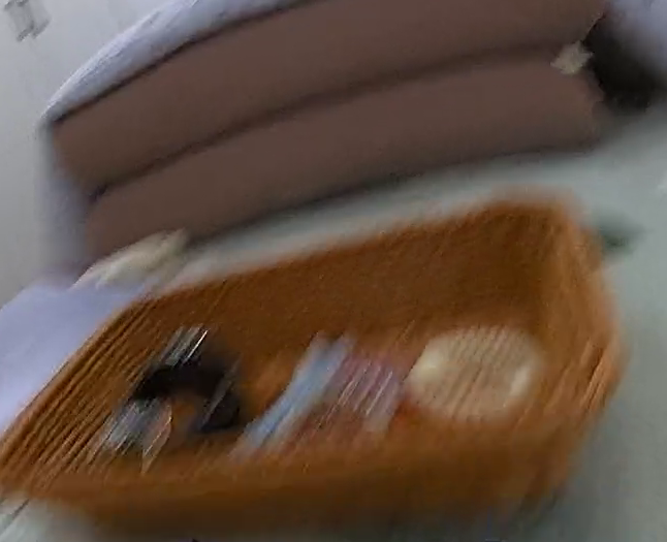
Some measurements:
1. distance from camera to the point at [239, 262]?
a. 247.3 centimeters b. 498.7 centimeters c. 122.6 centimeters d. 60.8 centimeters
d.
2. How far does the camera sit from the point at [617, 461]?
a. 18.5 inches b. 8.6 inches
b.
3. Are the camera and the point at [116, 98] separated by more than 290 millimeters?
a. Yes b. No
a.
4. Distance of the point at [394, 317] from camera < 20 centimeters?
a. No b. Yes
a.
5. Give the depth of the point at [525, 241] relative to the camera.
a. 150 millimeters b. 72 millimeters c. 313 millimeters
c.
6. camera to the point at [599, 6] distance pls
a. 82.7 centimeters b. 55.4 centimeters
b.
